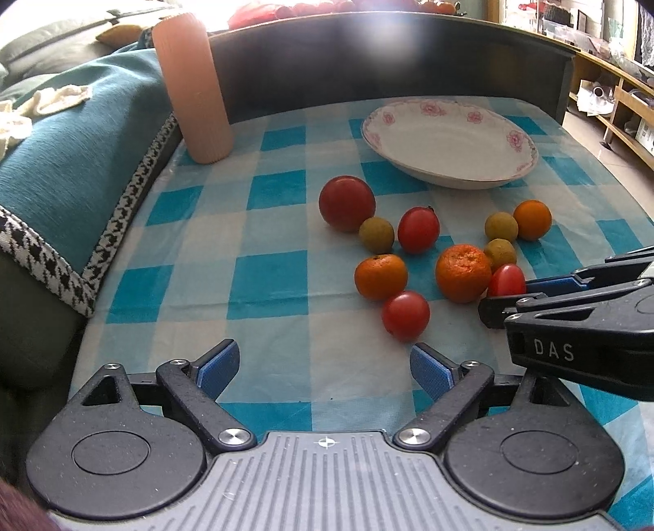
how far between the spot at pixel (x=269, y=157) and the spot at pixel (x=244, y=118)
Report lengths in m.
0.14

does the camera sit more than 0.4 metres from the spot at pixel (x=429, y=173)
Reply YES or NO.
NO

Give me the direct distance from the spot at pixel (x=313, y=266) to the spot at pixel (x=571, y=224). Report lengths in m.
0.24

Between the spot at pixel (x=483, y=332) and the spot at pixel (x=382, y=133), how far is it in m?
0.23

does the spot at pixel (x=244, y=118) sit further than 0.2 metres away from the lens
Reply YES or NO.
YES

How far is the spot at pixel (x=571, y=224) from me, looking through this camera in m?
0.21

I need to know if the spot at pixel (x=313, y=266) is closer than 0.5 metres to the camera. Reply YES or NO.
YES

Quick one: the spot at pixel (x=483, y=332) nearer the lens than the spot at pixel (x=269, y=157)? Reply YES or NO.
YES

